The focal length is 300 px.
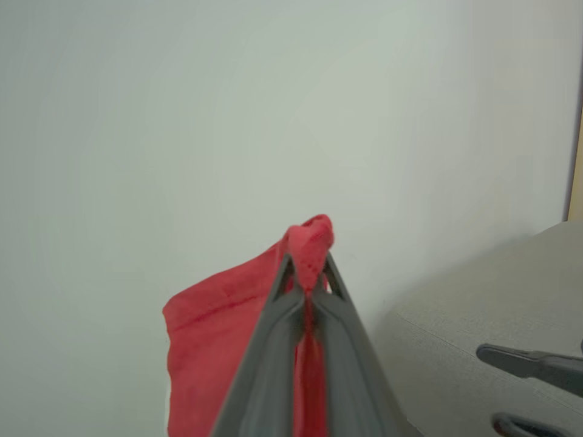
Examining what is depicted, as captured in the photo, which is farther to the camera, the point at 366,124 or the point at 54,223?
the point at 366,124

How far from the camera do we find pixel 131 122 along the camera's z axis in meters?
0.483

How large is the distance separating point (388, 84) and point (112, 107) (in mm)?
573

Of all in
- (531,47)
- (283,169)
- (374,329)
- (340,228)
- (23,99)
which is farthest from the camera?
(531,47)

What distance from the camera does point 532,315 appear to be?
0.553 m

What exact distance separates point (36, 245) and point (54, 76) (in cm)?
25.1

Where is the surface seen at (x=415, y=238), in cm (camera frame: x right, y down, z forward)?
(34.8, 5.5, 81.2)

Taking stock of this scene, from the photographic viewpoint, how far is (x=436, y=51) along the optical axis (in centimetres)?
74.2

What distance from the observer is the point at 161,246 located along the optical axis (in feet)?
1.727

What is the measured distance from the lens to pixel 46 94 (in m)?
0.430

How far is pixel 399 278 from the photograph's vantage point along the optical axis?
80.6 cm

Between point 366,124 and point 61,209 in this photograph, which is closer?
point 61,209

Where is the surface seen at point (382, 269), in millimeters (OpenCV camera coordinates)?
(243, 136, 774)

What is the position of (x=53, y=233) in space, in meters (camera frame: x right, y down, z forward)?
(-0.364, 0.023, 0.454)

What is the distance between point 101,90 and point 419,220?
764 millimetres

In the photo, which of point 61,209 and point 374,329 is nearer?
point 61,209

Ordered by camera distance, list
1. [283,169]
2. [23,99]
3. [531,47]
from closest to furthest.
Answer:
1. [23,99]
2. [283,169]
3. [531,47]

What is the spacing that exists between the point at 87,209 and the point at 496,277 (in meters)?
0.895

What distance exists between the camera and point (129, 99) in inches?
18.84

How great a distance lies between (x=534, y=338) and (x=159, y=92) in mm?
777

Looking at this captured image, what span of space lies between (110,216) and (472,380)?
68.5cm

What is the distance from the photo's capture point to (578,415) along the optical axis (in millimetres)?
374

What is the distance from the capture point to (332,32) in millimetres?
612
